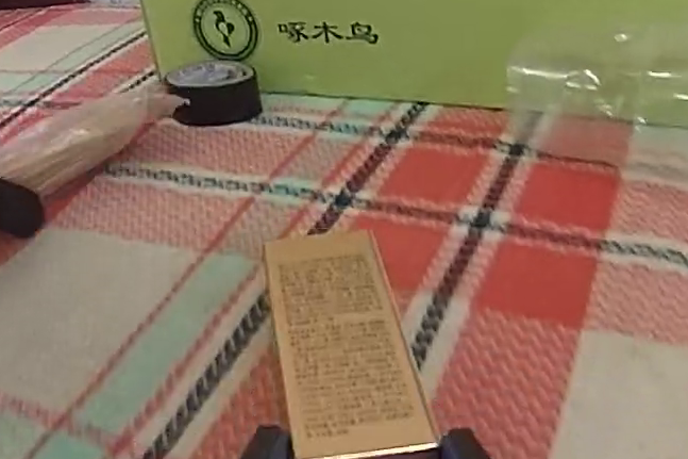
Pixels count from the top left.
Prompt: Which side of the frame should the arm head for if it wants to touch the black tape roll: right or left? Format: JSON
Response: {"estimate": "left"}

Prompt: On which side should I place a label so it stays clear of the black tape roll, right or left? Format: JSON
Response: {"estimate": "right"}

